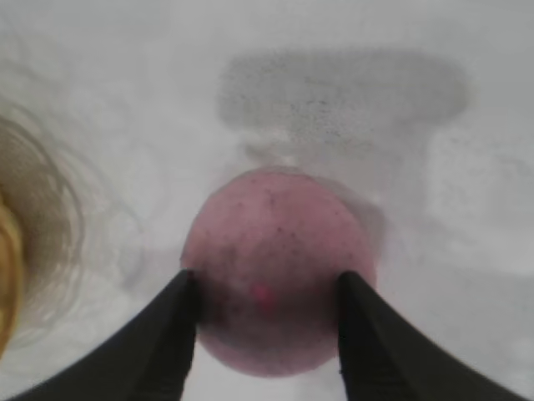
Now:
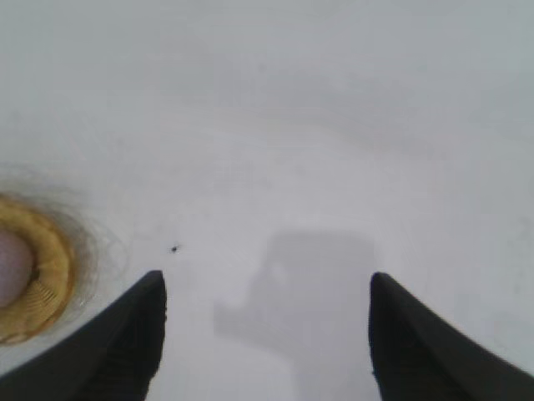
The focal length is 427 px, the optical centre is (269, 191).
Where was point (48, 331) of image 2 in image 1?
out of view
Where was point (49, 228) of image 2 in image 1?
out of view
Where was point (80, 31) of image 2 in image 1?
out of view
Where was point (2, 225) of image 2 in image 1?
out of view
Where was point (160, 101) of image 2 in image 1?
out of view
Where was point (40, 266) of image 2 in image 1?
out of view
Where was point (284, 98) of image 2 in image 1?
out of view
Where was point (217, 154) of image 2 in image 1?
[363, 55]
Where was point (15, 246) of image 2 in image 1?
out of view
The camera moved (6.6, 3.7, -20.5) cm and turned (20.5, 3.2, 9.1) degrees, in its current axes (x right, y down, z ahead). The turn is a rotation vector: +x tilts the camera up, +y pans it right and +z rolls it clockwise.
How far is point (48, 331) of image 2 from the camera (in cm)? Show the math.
Match in image 1: out of view, so can't triangulate
Depth ≈ 36.3 cm
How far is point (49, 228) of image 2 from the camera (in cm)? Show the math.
Match in image 1: out of view, so can't triangulate
Depth ≈ 36.1 cm
